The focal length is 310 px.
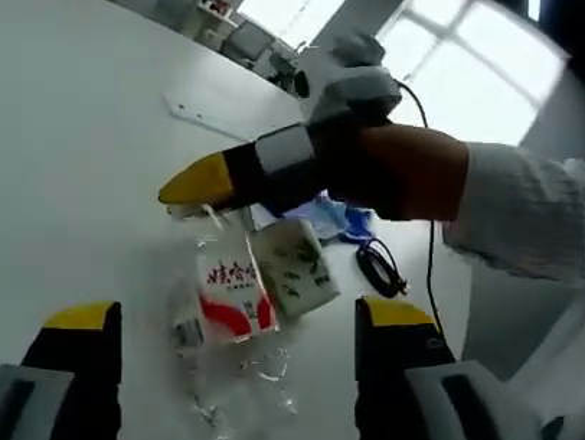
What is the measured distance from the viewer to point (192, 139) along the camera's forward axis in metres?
0.386

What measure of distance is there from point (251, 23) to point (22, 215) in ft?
10.944

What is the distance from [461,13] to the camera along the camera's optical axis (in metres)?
2.097

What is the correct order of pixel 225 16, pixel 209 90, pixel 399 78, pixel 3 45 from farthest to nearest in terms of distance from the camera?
pixel 225 16 > pixel 399 78 > pixel 209 90 > pixel 3 45

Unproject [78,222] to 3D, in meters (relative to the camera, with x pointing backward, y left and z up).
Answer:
(-0.178, 0.151, -0.008)

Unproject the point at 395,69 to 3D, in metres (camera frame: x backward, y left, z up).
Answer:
(-2.538, -1.043, 1.364)

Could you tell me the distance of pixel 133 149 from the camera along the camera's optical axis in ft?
0.912

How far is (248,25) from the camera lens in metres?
2.736

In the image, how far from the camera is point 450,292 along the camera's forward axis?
0.839m

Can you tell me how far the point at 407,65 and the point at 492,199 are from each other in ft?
9.369

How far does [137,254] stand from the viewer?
0.670ft

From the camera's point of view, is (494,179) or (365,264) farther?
(365,264)

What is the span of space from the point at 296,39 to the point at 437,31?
171.1 centimetres

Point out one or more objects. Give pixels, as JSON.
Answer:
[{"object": "clear plastic water bottle", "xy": [234, 302]}]

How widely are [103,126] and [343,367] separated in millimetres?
353

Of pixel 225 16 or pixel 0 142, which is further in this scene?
pixel 225 16

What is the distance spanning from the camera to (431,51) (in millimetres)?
2323

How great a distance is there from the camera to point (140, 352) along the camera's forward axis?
15.7cm
